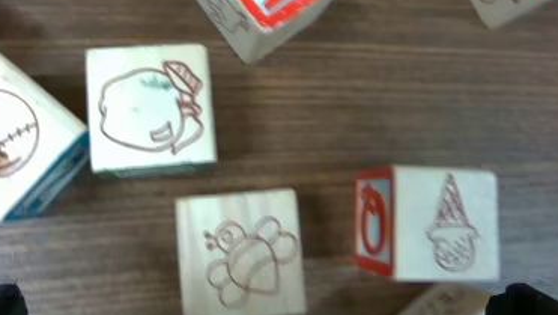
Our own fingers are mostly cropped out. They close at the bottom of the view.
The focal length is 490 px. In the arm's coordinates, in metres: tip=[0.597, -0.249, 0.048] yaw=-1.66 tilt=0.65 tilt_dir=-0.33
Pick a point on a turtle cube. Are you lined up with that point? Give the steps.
Turtle cube: pixel (239, 234)
Spot straight below the gripper: (243, 295)
Offset right in the image: about -0.001 m
Offset up in the image: about 0.015 m
Image right, in the arm's axes = (cos(yaw), sin(yaw)) = (cos(-1.66), sin(-1.66)) = (-0.089, -0.996)
Image up, in the arm's axes = (-sin(yaw), cos(yaw)) = (0.996, -0.089)
Move = offset right * image right + offset up * image up = -0.001 * (-0.089, -0.996) + 0.015 * (0.996, -0.089) = (0.015, 0.000) m
Target = tip + move = (0.597, -0.249) + (0.015, 0.000) = (0.612, -0.249) m
Length of the move = sqrt(0.015^2 + 0.000^2) = 0.015 m
Lined up (within 0.02 m)? 0.015 < 0.02, so yes
